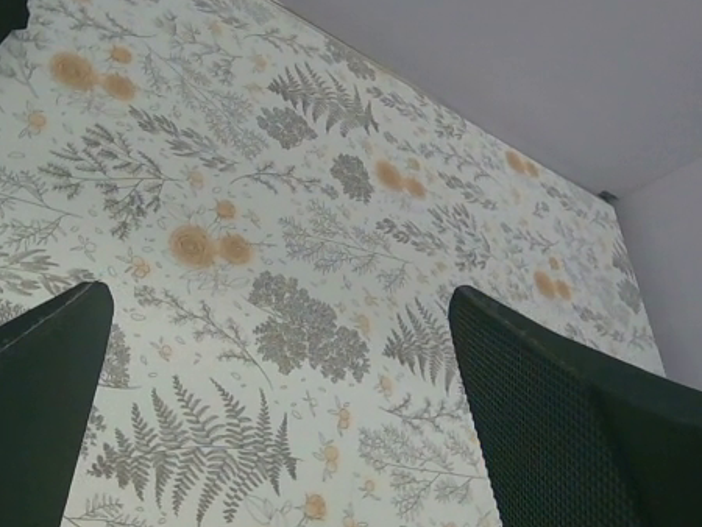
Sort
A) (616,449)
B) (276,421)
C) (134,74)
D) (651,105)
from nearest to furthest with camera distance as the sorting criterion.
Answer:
(616,449) < (276,421) < (134,74) < (651,105)

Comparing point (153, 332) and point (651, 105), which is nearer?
point (153, 332)

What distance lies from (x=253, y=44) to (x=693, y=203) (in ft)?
2.417

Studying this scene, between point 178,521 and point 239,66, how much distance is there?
1.439 feet

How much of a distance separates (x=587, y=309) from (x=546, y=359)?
2.641ft

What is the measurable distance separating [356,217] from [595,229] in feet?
1.659

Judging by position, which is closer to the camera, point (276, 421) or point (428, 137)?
point (276, 421)

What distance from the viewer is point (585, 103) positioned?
0.906 m

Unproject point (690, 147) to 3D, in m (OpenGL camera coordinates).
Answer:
(0.521, 0.181, -0.993)

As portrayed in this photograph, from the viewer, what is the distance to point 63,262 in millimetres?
413

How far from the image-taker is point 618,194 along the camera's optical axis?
1089 mm

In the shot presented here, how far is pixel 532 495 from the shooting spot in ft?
0.352

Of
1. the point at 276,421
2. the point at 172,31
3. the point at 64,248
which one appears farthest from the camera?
the point at 172,31

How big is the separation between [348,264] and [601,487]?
517 millimetres

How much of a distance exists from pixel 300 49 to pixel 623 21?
0.410 metres

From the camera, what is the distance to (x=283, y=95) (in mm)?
648

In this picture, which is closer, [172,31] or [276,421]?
[276,421]

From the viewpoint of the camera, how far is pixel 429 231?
0.707 m

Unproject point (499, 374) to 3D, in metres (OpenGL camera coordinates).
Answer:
(0.028, -0.021, -0.122)

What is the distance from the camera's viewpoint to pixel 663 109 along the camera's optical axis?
3.016 feet

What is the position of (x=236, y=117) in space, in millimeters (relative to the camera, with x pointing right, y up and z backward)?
(-113, 143, -587)

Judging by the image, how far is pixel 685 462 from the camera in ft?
0.223

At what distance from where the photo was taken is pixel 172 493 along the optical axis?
0.399 meters
